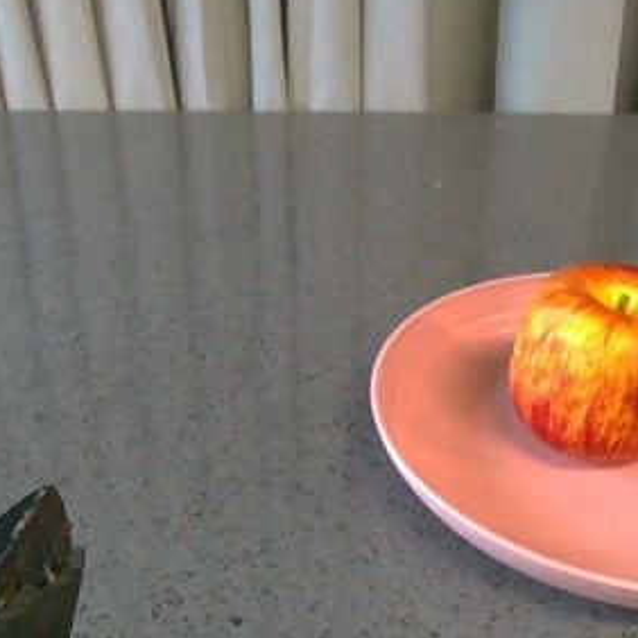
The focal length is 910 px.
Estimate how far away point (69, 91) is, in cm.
71.2
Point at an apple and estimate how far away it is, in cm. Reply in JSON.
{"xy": [614, 335], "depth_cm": 30.3}
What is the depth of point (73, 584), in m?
0.097
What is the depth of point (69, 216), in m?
0.541
